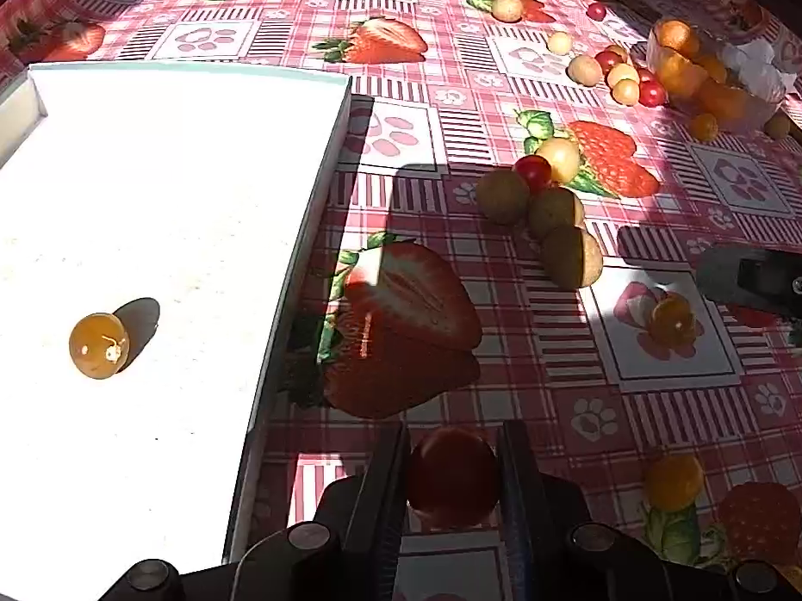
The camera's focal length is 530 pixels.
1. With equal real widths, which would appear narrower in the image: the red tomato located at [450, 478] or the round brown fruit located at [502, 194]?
the round brown fruit
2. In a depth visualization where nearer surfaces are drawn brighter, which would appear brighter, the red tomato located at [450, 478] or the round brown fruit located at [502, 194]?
the red tomato
